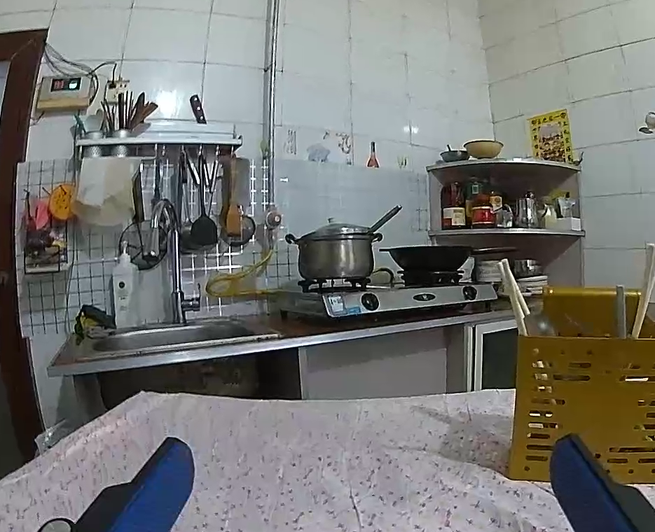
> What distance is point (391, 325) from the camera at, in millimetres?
1209 millimetres.
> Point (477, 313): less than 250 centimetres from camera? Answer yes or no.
Yes.
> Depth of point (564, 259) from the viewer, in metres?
1.935 metres.
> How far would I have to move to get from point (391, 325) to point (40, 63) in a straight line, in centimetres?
158.5 centimetres.
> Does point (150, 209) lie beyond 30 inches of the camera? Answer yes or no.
Yes.
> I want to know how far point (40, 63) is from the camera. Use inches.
48.2 inches.
